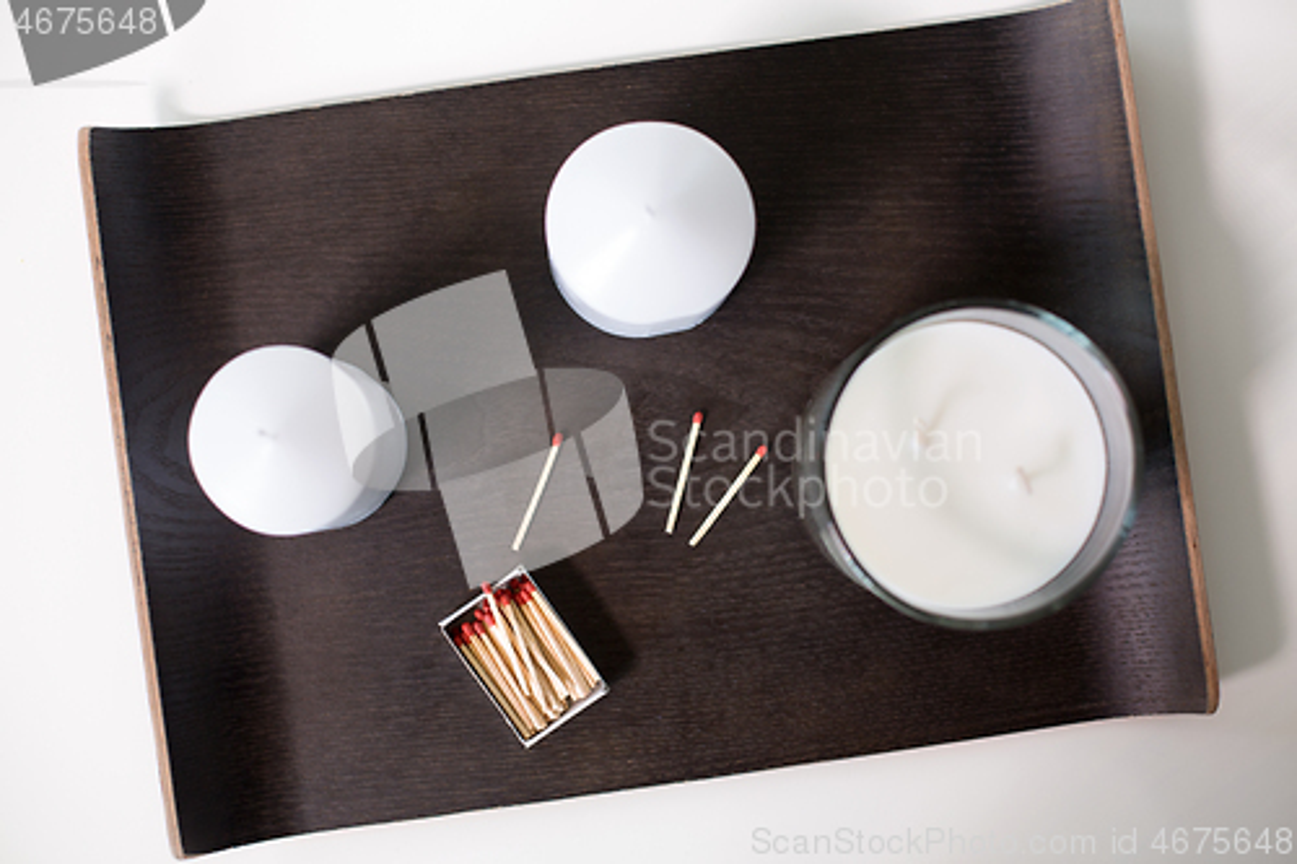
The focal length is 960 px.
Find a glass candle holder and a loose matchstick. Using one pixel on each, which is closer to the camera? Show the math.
Glass candle holder: at (971, 465), depth ≈ 27.9 cm
Loose matchstick: at (683, 470), depth ≈ 33.6 cm
Compare the depths: 27.9 < 33.6
Answer: glass candle holder
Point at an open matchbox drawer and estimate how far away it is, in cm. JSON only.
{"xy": [491, 688], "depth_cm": 32.6}
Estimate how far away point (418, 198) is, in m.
0.34
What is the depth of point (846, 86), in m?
0.34
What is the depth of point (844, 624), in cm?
33.3
